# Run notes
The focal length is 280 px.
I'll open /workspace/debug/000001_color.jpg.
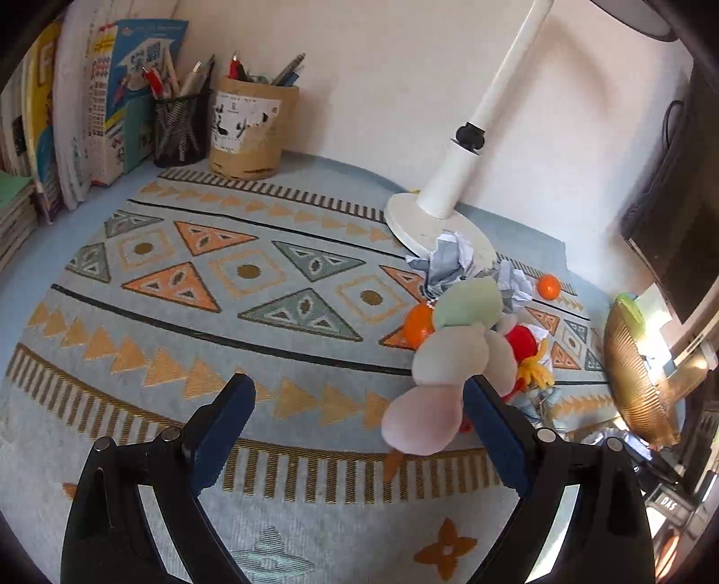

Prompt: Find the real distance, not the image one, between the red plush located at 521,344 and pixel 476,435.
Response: About 2.9 inches

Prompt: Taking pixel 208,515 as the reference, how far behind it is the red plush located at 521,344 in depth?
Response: About 3.4 inches

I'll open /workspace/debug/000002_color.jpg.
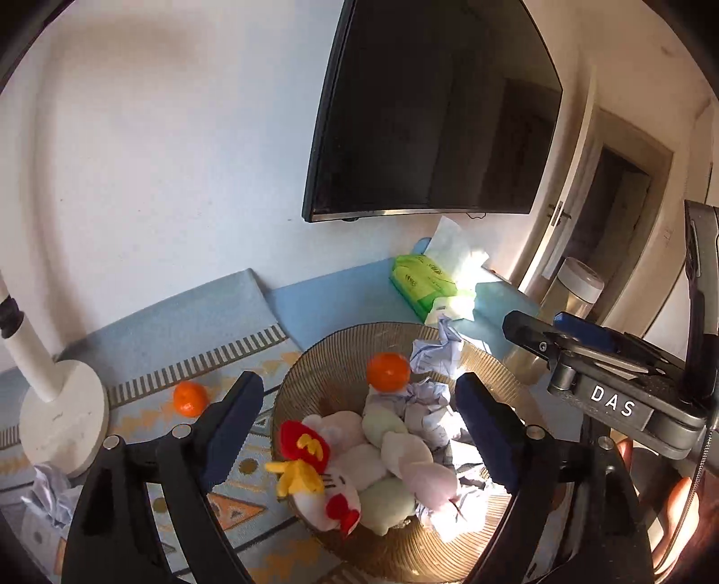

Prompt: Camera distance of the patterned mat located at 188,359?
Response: About 10.7 inches

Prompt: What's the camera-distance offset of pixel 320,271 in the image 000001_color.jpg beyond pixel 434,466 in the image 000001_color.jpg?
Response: About 3.2 inches

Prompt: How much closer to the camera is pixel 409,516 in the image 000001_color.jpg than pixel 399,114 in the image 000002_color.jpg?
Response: 5.3 inches

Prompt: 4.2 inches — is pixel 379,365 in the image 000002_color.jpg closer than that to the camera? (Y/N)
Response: N

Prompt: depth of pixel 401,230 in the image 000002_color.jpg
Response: About 21.3 inches

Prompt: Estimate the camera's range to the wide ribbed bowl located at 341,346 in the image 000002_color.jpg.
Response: About 10.1 inches

